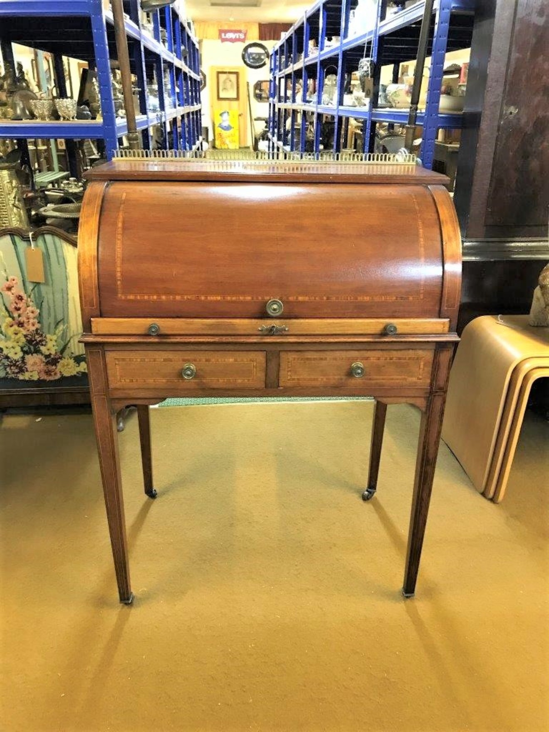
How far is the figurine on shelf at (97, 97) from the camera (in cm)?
285.9
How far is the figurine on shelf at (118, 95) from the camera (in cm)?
309.6
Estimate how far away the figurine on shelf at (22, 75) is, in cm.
283.2
